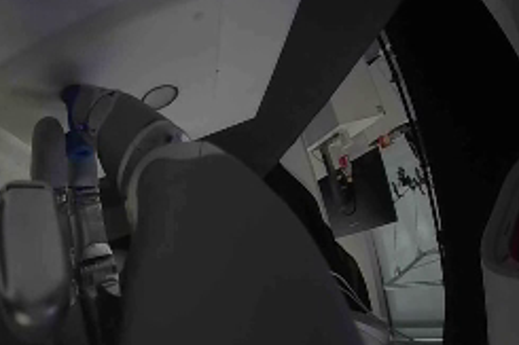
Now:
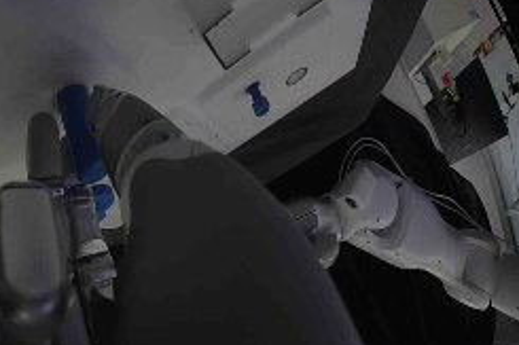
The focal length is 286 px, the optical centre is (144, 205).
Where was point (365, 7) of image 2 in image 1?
[285, 19]
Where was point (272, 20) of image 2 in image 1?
out of view
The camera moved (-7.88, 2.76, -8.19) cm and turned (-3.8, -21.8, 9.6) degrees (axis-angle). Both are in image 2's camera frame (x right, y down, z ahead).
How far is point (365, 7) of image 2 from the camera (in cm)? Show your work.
Match in image 1: (285, 19)
Lens distortion: too large to triangulate
Depth by eye ≈ 17.3 cm
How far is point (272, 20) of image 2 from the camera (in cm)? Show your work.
Match in image 1: out of view, so can't triangulate
Depth by eye ≈ 13.3 cm
